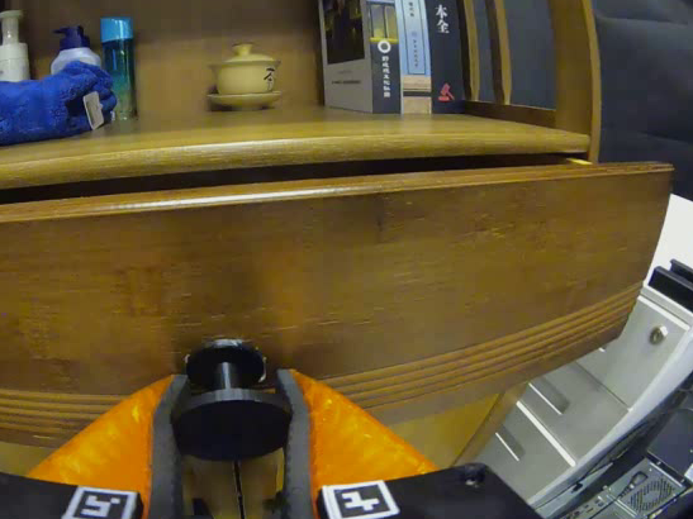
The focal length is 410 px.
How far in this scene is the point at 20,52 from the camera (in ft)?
1.210

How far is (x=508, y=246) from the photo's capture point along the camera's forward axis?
0.172 meters

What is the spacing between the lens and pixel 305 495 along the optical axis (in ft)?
0.262

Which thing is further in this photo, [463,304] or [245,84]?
[245,84]

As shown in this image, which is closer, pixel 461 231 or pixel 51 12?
pixel 461 231

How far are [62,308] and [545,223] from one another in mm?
202

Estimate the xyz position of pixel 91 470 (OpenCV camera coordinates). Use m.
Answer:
(-0.058, 0.064, 0.077)

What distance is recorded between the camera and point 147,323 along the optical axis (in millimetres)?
132

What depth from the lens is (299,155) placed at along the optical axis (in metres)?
0.190

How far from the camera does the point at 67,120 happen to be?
0.866 feet

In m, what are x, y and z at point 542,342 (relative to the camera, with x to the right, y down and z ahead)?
(0.114, 0.055, 0.212)

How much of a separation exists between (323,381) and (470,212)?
97mm

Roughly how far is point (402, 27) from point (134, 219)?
0.357 meters

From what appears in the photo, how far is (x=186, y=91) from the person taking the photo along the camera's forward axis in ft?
1.744

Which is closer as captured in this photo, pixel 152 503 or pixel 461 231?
pixel 152 503

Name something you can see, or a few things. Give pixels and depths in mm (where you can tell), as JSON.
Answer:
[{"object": "white pump bottle", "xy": [10, 48], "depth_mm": 354}, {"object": "lidded tea bowl", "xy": [243, 76], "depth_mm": 445}, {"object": "rolled blue towel", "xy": [8, 109], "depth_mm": 225}, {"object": "white cabinet", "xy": [665, 314]}, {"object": "wooden countertop", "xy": [222, 146]}, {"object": "teal bottle", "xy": [119, 62], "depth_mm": 430}]

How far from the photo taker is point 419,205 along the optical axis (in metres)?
0.147

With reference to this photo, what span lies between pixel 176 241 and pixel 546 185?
0.502 feet
